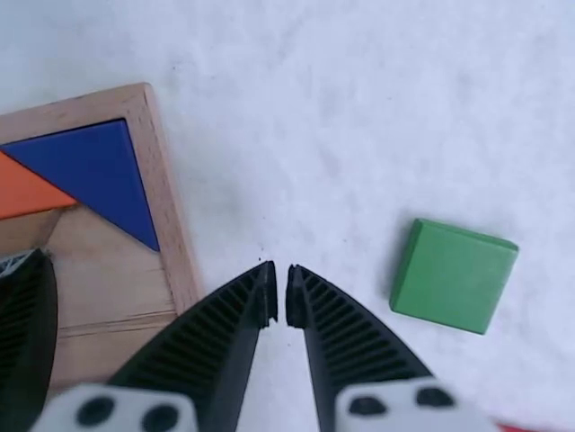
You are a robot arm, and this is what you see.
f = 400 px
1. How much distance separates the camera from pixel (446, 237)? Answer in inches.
5.6
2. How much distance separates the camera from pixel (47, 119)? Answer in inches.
5.5
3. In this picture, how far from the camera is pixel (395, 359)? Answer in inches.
3.4
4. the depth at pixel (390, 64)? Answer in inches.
5.4
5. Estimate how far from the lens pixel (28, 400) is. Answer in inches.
4.8
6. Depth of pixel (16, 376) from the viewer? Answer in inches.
4.7
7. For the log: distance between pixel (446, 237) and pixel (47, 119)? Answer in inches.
5.6
